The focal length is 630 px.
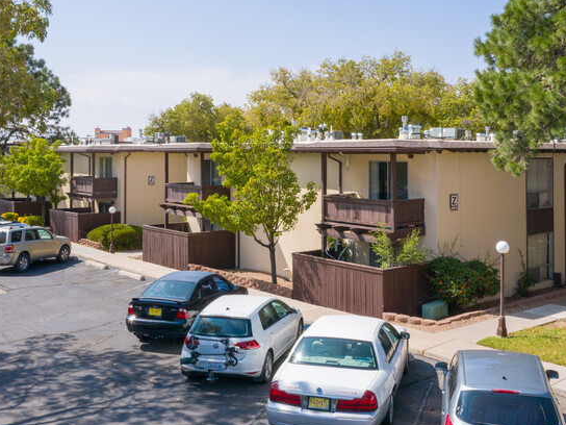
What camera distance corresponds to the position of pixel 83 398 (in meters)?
11.3

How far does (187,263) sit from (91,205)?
1467 centimetres

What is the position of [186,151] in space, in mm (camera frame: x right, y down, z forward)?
(-4220, -2669, 27447)

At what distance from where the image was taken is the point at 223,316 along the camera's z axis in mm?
12049

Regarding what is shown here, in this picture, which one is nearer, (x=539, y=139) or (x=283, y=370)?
(x=283, y=370)

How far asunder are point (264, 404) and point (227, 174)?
1170cm

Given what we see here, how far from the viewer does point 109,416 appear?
10421 millimetres

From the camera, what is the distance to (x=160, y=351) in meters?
14.3

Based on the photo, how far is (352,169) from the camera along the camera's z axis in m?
22.2

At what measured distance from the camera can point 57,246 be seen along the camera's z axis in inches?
1043

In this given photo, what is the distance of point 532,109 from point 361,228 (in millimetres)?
6152

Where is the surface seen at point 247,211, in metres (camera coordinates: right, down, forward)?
(-1.20, -0.02, 20.86)

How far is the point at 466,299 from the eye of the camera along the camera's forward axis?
18.2 m

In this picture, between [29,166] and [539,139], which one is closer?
[539,139]

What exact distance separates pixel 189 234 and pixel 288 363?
1572cm

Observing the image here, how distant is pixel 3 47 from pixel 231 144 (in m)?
8.27

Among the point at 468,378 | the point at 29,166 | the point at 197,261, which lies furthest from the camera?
the point at 29,166

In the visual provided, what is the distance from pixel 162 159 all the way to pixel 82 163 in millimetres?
6899

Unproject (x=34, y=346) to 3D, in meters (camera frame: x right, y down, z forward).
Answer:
(-5.83, 3.14, 14.68)

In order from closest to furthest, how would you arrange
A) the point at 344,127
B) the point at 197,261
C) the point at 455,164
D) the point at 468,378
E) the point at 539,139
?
1. the point at 468,378
2. the point at 539,139
3. the point at 455,164
4. the point at 197,261
5. the point at 344,127

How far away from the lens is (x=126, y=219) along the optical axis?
3480 cm

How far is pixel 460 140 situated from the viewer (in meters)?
21.4

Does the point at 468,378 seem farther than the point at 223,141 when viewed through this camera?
No
